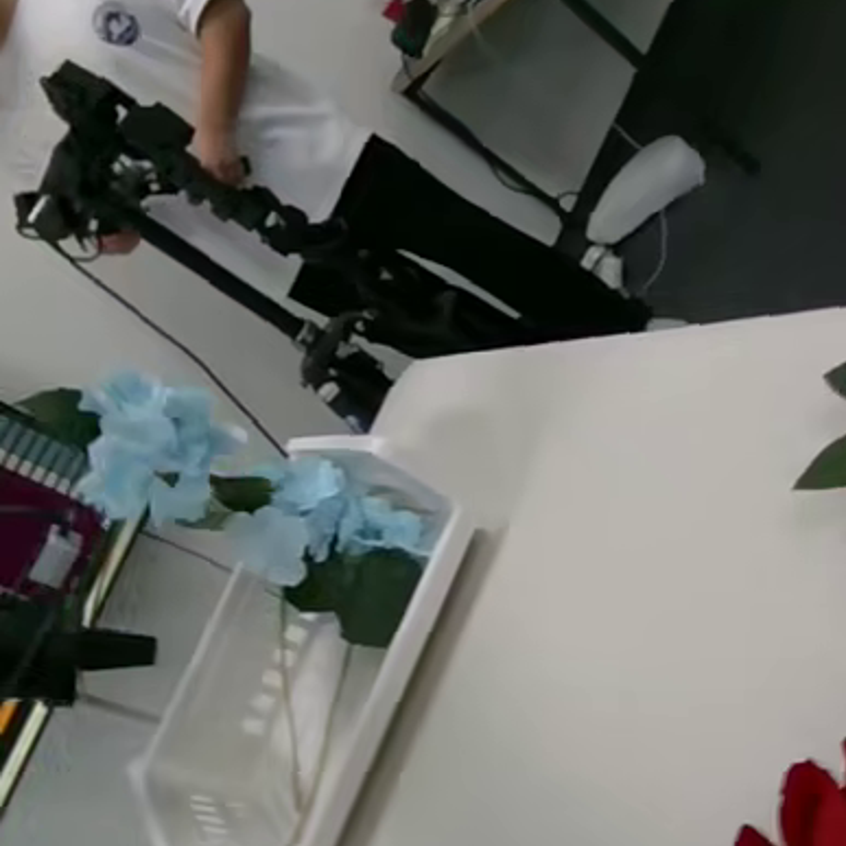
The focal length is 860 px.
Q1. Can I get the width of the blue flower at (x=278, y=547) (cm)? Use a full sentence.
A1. The estimated width of the blue flower at (x=278, y=547) is 5.8 cm.

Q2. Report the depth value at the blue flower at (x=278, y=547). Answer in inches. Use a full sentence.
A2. Relative to the camera, the blue flower at (x=278, y=547) sits at a depth of 28.9 in.

